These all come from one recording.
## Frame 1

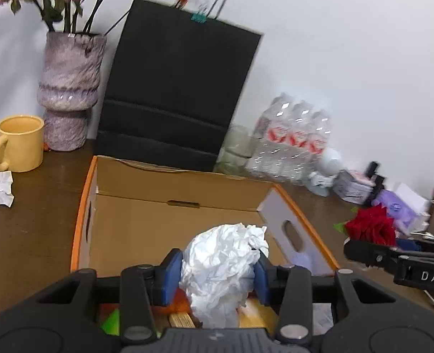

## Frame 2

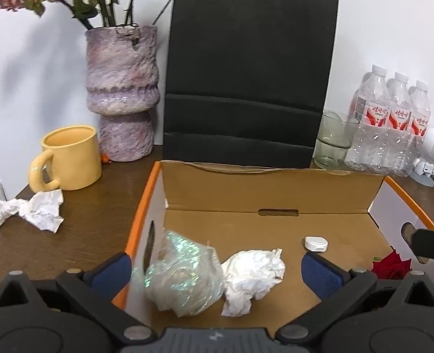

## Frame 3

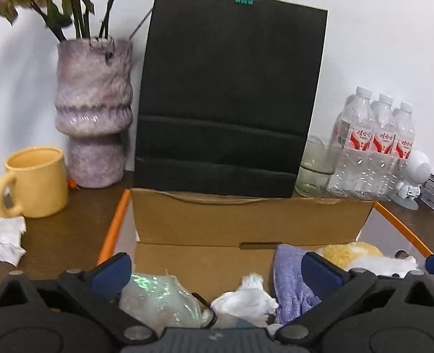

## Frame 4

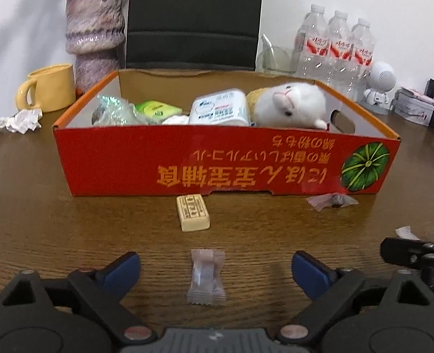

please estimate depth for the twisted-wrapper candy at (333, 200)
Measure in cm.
Its depth is about 24.0 cm.
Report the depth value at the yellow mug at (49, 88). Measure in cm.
I'd estimate 40.4 cm.
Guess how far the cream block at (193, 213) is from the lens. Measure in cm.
About 20.7 cm.
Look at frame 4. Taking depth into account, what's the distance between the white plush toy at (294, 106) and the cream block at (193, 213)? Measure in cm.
They're about 14.4 cm apart.
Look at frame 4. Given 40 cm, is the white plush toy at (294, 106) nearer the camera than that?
yes
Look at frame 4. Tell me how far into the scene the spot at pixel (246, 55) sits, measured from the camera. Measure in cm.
48.3 cm or so.
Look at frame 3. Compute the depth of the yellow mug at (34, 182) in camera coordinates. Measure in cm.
Maybe 29.7 cm.
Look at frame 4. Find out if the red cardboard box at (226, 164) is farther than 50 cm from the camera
no
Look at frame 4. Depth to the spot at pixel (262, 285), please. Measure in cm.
16.8 cm from the camera.
